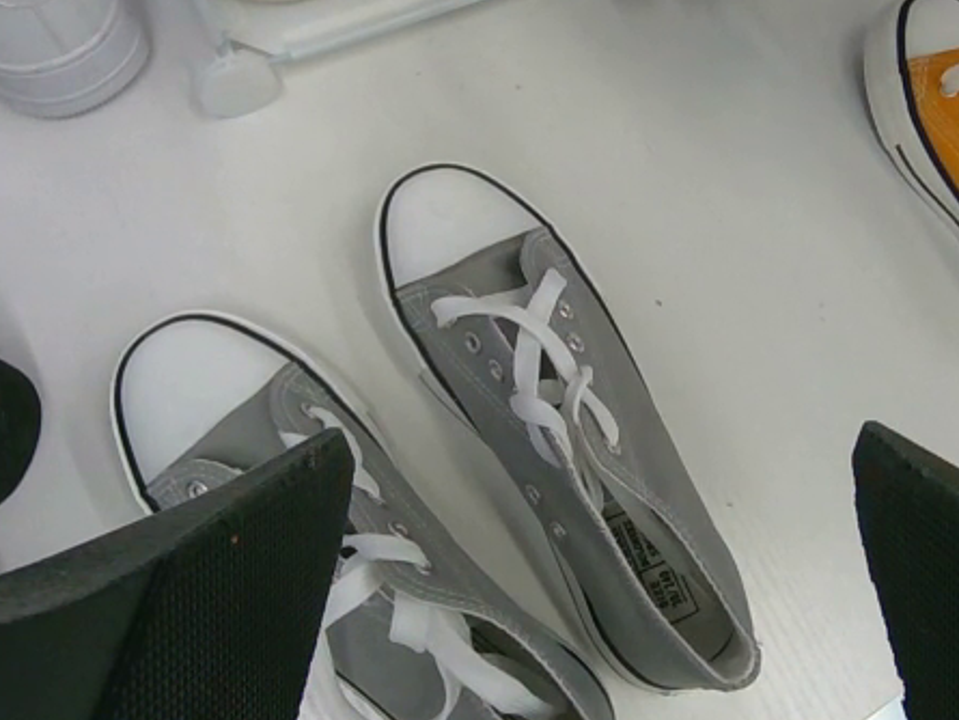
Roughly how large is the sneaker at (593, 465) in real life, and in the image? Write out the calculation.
Real size ≈ 24.5 cm
Edge pixels: (408, 175), (735, 689)
Size in the image = √((735 - 408)² + (689 - 175)²) = 609 px
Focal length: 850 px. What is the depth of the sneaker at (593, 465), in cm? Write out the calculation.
Distance = focal length × real size / size in the image = 850 × 24.5 / 609 = 34.2 cm
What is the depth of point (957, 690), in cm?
10.3
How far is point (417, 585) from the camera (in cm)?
27.4
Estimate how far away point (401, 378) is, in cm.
38.0
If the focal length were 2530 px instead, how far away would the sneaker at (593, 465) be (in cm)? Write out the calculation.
Distance = focal length × real size / size in the image = 2530 × 24.5 / 609 = 101.8 cm
